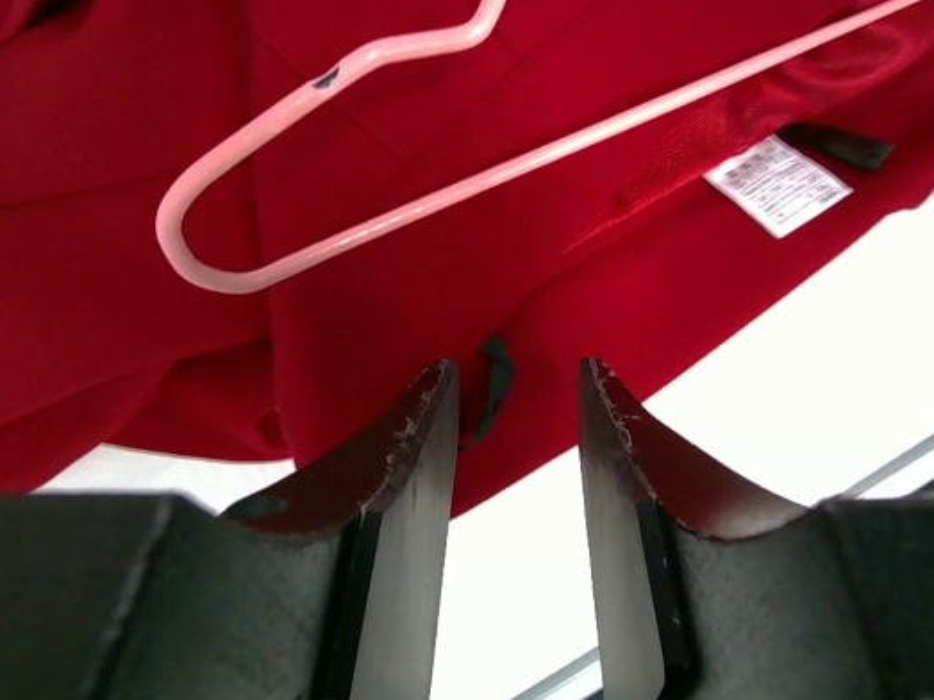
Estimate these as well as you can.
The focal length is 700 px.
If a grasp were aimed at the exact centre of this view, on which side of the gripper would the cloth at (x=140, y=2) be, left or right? left
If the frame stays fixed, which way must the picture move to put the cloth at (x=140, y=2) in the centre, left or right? right
